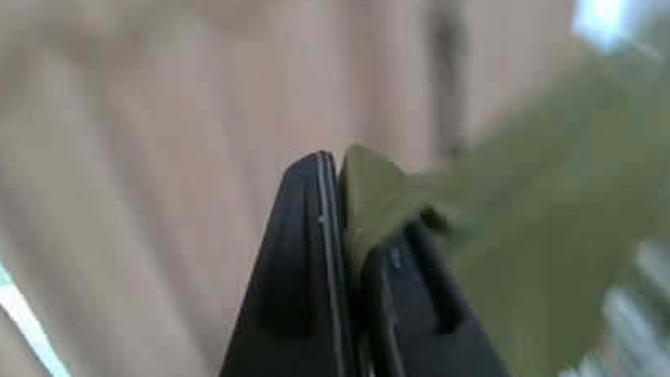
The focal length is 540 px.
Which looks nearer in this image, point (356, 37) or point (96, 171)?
point (96, 171)

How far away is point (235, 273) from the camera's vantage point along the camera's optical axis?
88.8 cm

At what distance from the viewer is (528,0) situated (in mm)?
1058

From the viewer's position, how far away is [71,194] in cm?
67.8

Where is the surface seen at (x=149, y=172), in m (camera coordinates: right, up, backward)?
(-0.260, 0.022, -0.736)

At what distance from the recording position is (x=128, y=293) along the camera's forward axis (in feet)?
2.58

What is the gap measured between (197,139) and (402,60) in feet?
1.25

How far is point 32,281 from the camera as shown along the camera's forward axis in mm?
687

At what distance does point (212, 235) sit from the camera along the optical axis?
2.752 feet

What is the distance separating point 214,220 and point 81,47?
32.3 centimetres

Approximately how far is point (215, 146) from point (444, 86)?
18.08 inches

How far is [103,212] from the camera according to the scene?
0.72 metres

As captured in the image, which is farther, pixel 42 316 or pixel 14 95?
pixel 42 316

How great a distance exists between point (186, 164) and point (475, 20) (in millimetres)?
590

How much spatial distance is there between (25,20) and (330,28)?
423 mm

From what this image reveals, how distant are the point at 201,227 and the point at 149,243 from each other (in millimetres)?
80

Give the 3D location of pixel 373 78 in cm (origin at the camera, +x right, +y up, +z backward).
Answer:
(6.1, 18.4, -91.0)

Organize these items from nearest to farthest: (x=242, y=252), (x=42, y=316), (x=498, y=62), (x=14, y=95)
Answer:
(x=14, y=95) → (x=42, y=316) → (x=242, y=252) → (x=498, y=62)

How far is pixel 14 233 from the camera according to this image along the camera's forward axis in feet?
2.12

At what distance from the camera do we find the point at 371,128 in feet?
3.13

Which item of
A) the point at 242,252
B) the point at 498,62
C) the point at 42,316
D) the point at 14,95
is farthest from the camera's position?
the point at 498,62

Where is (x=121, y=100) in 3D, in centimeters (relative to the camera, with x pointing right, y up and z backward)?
(-27.5, 11.4, -67.5)

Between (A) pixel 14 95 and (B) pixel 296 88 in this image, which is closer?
(A) pixel 14 95
